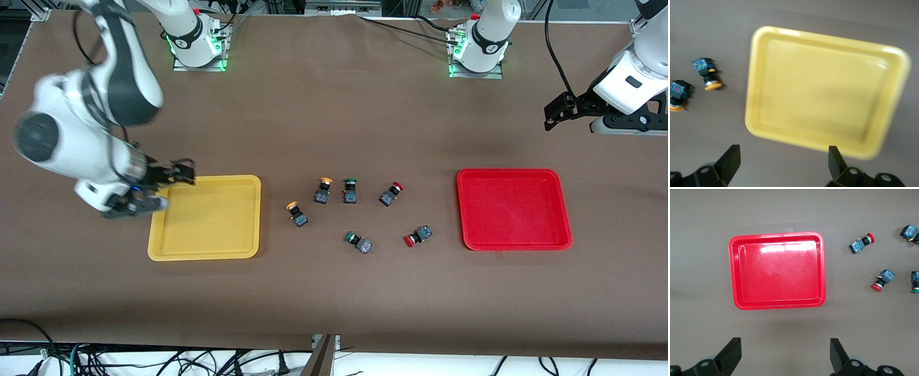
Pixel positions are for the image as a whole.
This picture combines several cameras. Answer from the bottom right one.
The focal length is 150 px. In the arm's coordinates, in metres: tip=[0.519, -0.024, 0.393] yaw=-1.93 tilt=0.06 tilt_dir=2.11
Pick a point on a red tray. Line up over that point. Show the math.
Red tray: pixel (777, 266)
Where the gripper would land: (796, 287)
Gap right in the image ≈ -0.071 m
Gap up in the image ≈ 0.075 m
Image right, in the arm's axes = (cos(yaw), sin(yaw)) = (cos(-1.93), sin(-1.93)) = (-0.352, -0.936)
Image up, in the arm's axes = (-sin(yaw), cos(yaw)) = (0.936, -0.352)
Move = gap right · image right + gap up · image up = -0.071 · (-0.352, -0.936) + 0.075 · (0.936, -0.352) = (0.095, 0.040) m
New position = tip + move = (0.519, -0.024) + (0.095, 0.040) = (0.614, 0.016) m
Distance to move = √(0.095² + 0.040²) = 0.103 m
Lined up before the move (within 0.02 m)? 0.103 ≥ 0.02, so no
